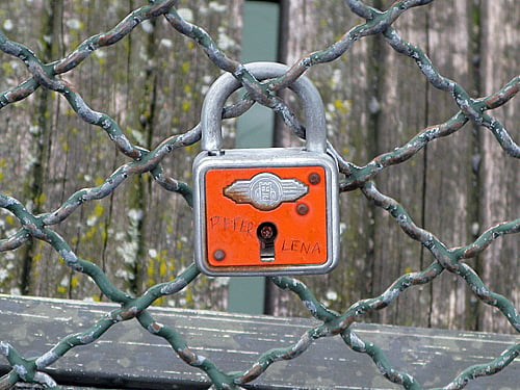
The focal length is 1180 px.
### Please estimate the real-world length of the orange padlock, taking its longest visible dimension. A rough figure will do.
About 7 cm.

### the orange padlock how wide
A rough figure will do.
Approximately 5 cm.

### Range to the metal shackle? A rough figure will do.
42 cm.

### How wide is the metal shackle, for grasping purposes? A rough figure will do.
About 4 cm, judging by the image.

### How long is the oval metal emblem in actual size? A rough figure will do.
It measures roughly 3 cm.

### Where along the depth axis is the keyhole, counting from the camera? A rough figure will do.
The depth is 41 cm.

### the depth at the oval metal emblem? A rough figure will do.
40 cm.

